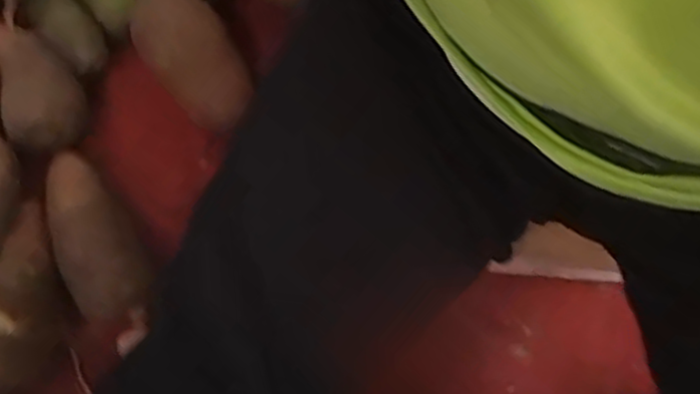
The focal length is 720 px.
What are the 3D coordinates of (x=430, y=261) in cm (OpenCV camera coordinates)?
(5.1, 4.1, 46.0)

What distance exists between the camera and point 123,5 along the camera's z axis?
0.770 m

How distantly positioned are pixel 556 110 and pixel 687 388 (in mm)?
256

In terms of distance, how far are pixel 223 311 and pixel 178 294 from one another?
2.9 cm

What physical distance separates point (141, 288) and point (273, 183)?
10.34 inches

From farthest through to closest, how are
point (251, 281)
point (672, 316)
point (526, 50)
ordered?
point (672, 316) → point (251, 281) → point (526, 50)

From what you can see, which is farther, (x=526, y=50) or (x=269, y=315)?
(x=269, y=315)

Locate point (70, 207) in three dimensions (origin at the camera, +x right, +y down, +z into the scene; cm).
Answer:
(-25.8, 1.0, 66.3)

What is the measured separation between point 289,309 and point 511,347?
0.313m

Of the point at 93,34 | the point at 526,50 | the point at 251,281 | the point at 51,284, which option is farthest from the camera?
the point at 93,34

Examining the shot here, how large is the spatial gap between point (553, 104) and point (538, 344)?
0.398 m

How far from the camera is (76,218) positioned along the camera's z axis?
25.87 inches

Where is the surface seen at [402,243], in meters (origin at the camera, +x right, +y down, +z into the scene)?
(0.033, 0.030, 0.458)

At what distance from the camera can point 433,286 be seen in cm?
46.1

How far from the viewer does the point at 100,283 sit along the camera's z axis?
643 mm

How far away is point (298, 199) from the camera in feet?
1.473

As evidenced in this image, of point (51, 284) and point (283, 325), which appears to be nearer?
point (283, 325)

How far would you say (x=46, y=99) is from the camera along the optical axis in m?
0.706

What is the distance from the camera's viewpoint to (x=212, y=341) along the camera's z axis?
17.21 inches

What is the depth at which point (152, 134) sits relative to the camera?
2.407 ft

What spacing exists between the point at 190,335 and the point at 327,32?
202 millimetres

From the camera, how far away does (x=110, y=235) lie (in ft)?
2.153
